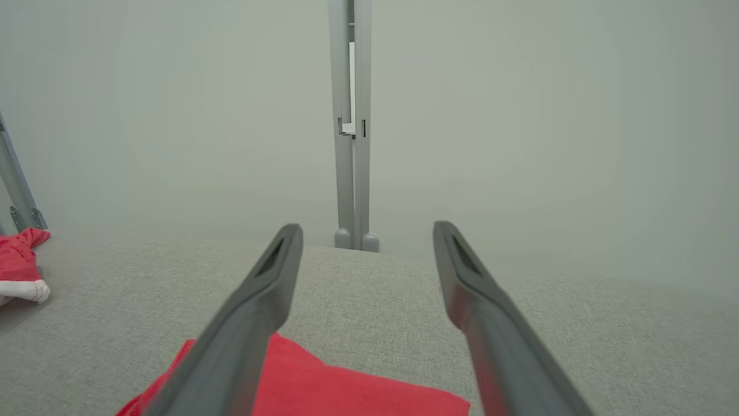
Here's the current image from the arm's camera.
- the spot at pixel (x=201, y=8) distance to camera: 0.655 m
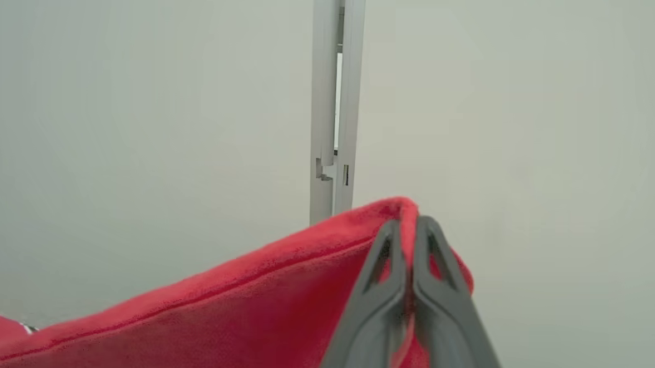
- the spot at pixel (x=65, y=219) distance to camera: 0.952 m
